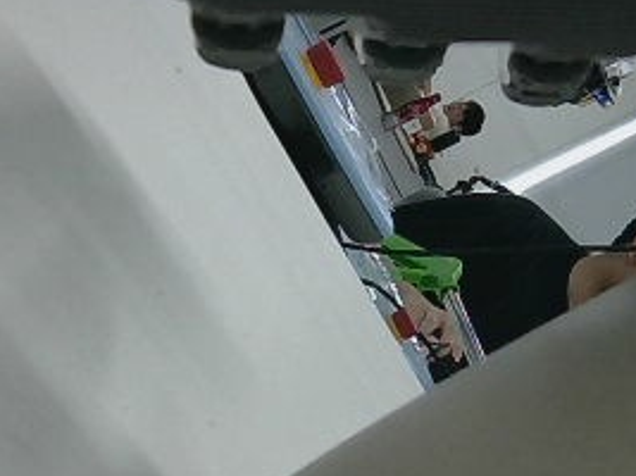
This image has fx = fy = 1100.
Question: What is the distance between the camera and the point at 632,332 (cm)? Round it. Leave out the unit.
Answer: 16

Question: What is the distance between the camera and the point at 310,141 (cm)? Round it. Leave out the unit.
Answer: 71

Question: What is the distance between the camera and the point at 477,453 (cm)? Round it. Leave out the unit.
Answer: 16

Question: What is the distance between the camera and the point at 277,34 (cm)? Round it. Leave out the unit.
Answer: 16

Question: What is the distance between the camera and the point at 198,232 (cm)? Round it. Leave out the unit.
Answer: 35

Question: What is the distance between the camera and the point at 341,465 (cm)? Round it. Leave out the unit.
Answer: 18

